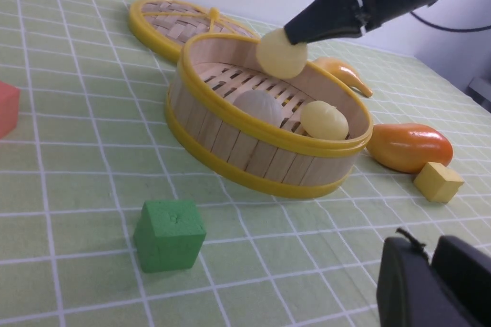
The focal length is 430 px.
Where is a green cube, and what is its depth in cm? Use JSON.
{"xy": [169, 235], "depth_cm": 27.0}
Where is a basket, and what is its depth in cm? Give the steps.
Pixel: (288, 164)
Opposite edges: (174, 79), (354, 158)
Size in pixels = √((354 − 174)² + (158 − 79)²) = 197 px
Physical size ≈ 19.0 cm
Depth = focal length × physical size / size in pixels = 430 × 19.0 / 197 = 41.5 cm
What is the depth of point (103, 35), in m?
0.530
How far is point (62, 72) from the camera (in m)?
0.431
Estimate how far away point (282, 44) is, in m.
0.461
